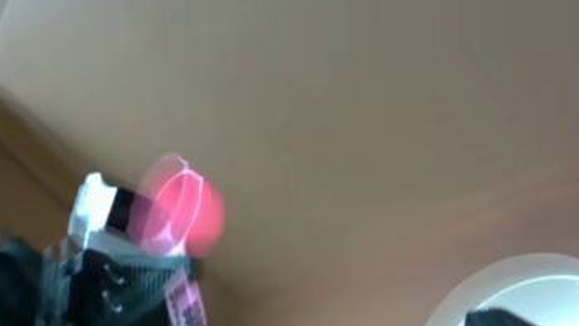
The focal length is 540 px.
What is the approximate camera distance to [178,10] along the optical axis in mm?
739

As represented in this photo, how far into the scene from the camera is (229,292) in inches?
45.07

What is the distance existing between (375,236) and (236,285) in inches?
15.39

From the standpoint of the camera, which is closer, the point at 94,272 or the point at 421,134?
the point at 94,272

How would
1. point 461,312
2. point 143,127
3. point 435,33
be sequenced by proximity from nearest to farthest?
point 461,312, point 435,33, point 143,127

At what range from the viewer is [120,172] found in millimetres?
1065

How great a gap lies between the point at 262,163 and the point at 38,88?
0.473m

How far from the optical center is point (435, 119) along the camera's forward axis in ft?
2.354

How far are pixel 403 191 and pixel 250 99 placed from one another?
26.7 centimetres

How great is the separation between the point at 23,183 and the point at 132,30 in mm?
441

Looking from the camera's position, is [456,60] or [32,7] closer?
[456,60]

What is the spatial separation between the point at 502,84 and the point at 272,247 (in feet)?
1.807

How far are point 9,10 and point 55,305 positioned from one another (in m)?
0.702

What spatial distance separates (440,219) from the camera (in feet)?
2.571

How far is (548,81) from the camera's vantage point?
63.1 cm

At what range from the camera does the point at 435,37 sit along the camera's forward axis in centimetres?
63.8

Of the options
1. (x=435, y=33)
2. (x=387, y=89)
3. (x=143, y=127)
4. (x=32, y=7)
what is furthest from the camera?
(x=143, y=127)

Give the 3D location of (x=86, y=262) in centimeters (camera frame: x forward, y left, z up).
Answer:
(36.4, 14.3, -7.0)

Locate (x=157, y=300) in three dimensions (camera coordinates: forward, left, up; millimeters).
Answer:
(346, 87, -90)

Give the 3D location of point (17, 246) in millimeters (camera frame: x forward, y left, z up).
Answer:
(426, 229, -70)

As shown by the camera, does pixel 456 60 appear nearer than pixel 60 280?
No

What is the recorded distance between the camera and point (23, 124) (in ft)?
3.449

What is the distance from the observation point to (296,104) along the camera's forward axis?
781mm
